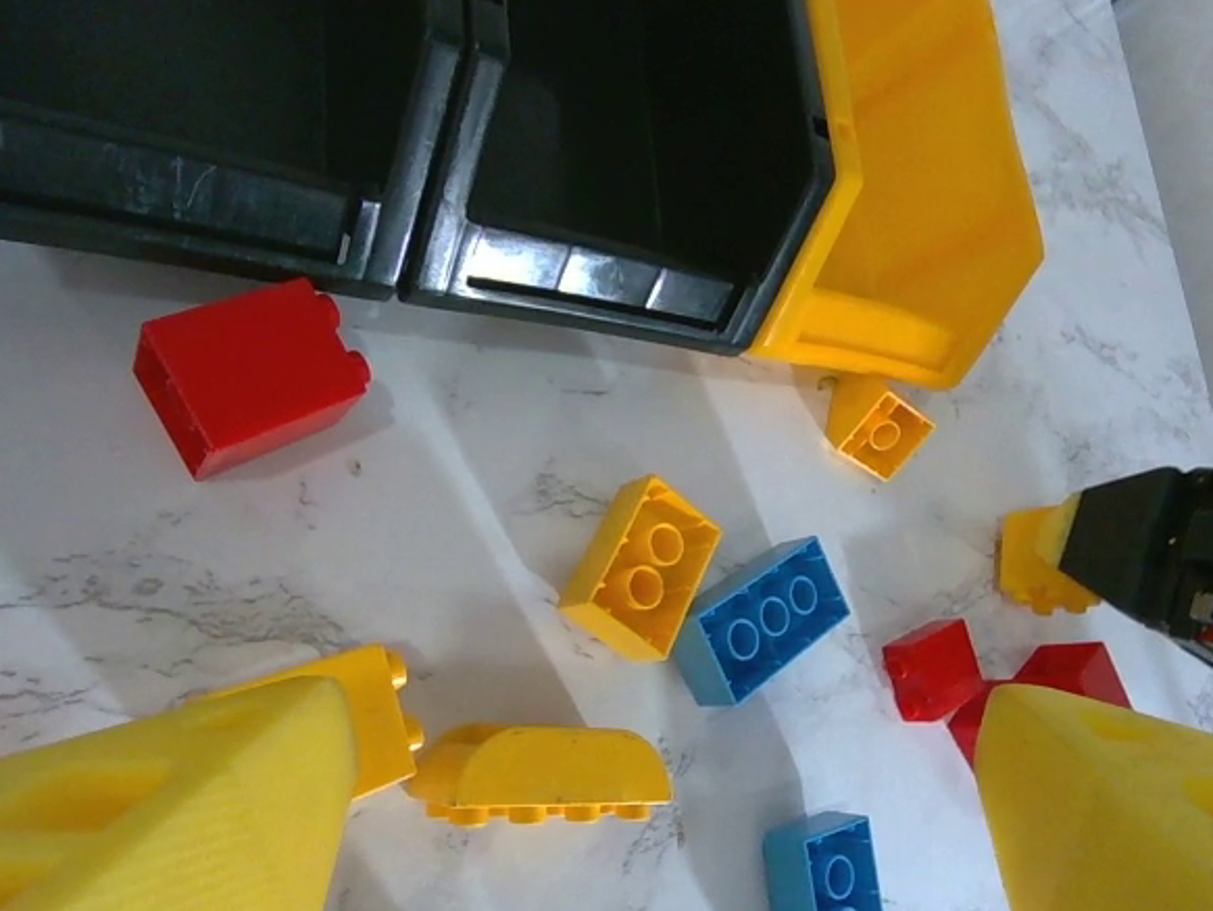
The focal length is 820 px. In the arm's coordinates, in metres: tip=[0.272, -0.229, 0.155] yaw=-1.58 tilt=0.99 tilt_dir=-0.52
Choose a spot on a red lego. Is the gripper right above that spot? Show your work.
Red lego: at (246, 374)
Spot straight below the gripper: (365, 720)
Offset right in the picture: about -0.037 m
Offset up in the picture: about 0.074 m
Picture right, in the arm's axes = (cos(yaw), sin(yaw)) = (cos(-1.58), sin(-1.58)) = (-0.009, -1.000)
Picture up, in the arm's axes = (-sin(yaw), cos(yaw)) = (1.000, -0.009)
Move = offset right * picture right + offset up * picture up = -0.037 * (-0.009, -1.000) + 0.074 * (1.000, -0.009) = (0.074, 0.036) m
Goal = tip + move = (0.272, -0.229) + (0.074, 0.036) = (0.346, -0.193) m
Length of the move = sqrt(0.074^2 + 0.036^2) = 0.082 m
Lined up (within 0.02 m)? 0.082 >= 0.02, so no
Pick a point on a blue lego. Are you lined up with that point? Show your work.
Blue lego: at (751, 624)
Spot straight below the gripper: (365, 720)
Offset right in the picture: about 0.124 m
Offset up in the picture: about 0.032 m
Picture right, in the arm's axes = (cos(yaw), sin(yaw)) = (cos(-1.58), sin(-1.58)) = (-0.009, -1.000)
Picture up, in the arm's axes = (-sin(yaw), cos(yaw)) = (1.000, -0.009)
Move = offset right * picture right + offset up * picture up = 0.124 * (-0.009, -1.000) + 0.032 * (1.000, -0.009) = (0.031, -0.124) m
Goal = tip + move = (0.272, -0.229) + (0.031, -0.124) = (0.303, -0.353) m
Length of the move = sqrt(0.031^2 + (-0.124)^2) = 0.128 m
Lined up (within 0.02 m)? 0.128 >= 0.02, so no
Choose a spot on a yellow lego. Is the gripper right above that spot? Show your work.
Yellow lego: at (634, 582)
Spot straight below the gripper: (365, 720)
Offset right in the picture: about 0.082 m
Offset up in the picture: about 0.042 m
Picture right, in the arm's axes = (cos(yaw), sin(yaw)) = (cos(-1.58), sin(-1.58)) = (-0.009, -1.000)
Picture up, in the arm's axes = (-sin(yaw), cos(yaw)) = (1.000, -0.009)
Move = offset right * picture right + offset up * picture up = 0.082 * (-0.009, -1.000) + 0.042 * (1.000, -0.009) = (0.041, -0.082) m
Goal = tip + move = (0.272, -0.229) + (0.041, -0.082) = (0.313, -0.311) m
Length of the move = sqrt(0.041^2 + (-0.082)^2) = 0.092 m
Lined up (within 0.02 m)? 0.092 >= 0.02, so no
